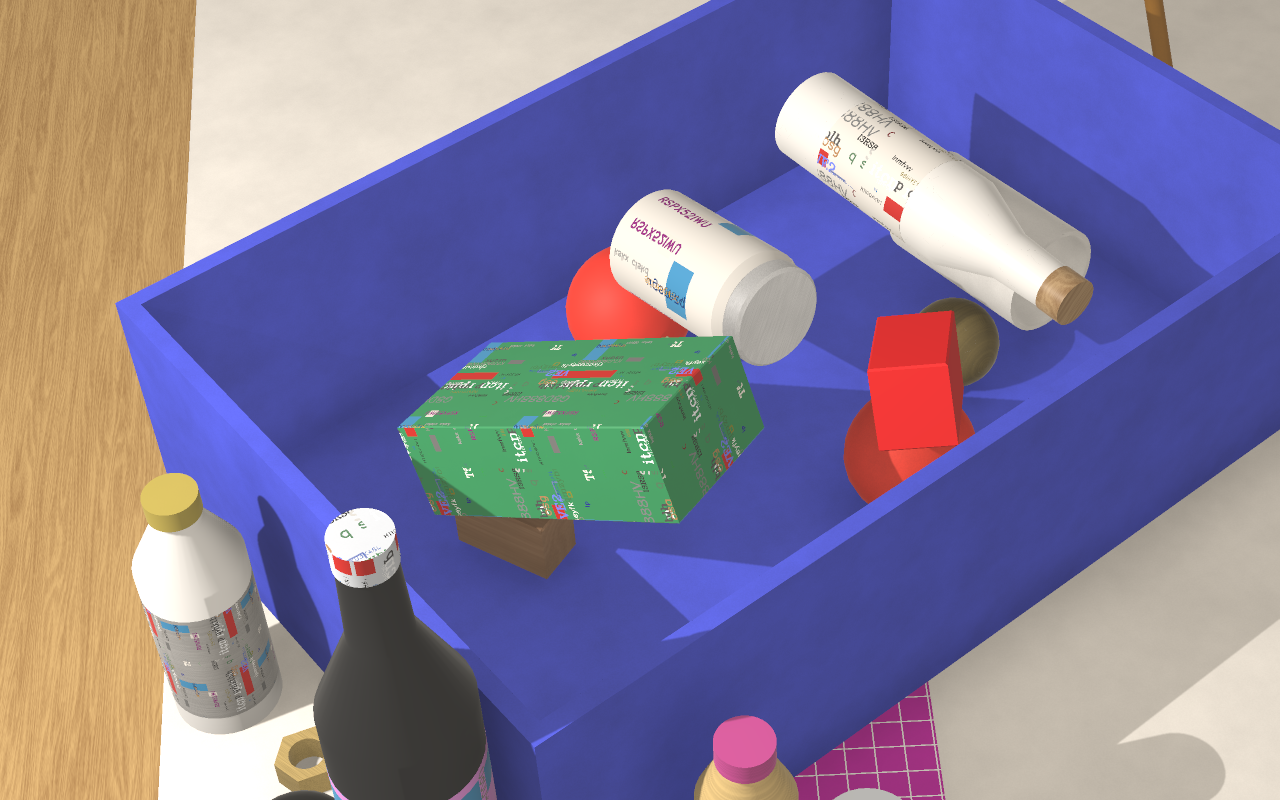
Operator: Compute the depth of the bottle located at 204,610 in camera coordinates. No need to be exact.
Robot: 1.1 m
Operator: What's the depth of the box located at 584,429 in this frame? No need to be exact.
Robot: 1.1 m
Operator: I'd like the distance from the camera to the block located at 916,381. No need to be exact.
Robot: 1.2 m
Operator: Tell me how far into the scene the jar located at 712,276 sits, measured from the camera. No need to be exact.
Robot: 1.2 m
Operator: depth check: pixel 1143,397 vs pixel 1134,31, which is farther
Robot: Pixel 1134,31
Operator: Find the distance between pixel 1134,31 and the block located at 916,381. No need to be exact.
Robot: 0.6 m
Operator: Find the distance between pixel 484,339 and the camera. No need to be exact.
Robot: 1.4 m
